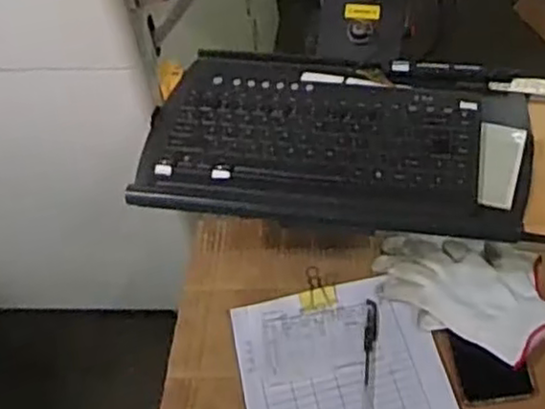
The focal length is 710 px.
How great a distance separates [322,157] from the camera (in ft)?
2.266

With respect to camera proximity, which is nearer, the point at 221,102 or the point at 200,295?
the point at 221,102

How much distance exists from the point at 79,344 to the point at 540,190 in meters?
1.212

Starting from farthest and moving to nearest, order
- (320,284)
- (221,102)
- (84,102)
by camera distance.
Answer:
(84,102)
(320,284)
(221,102)

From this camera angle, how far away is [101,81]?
4.474ft

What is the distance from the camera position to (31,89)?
130.9 centimetres

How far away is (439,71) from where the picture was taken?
767 mm

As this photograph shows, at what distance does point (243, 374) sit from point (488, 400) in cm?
25.9

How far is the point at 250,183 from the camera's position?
68.5 cm

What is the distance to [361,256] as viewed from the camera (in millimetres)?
863

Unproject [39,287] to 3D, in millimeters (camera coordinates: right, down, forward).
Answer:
(-458, 166, 1480)

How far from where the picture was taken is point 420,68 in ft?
2.515

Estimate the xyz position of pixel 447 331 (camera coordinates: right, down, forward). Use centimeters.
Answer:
(18.9, 13.8, 75.3)

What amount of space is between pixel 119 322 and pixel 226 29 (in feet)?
2.263

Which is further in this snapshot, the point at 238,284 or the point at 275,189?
the point at 238,284

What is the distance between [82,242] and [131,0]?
24.64 inches

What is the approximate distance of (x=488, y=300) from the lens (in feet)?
2.467

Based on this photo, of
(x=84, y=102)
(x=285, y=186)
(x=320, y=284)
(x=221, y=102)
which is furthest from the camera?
(x=84, y=102)

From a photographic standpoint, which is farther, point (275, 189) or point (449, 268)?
point (449, 268)

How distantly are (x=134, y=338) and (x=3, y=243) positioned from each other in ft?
1.181

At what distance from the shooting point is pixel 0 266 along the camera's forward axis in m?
1.429

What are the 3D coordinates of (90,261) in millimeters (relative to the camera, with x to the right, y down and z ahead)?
(-358, 112, 1470)
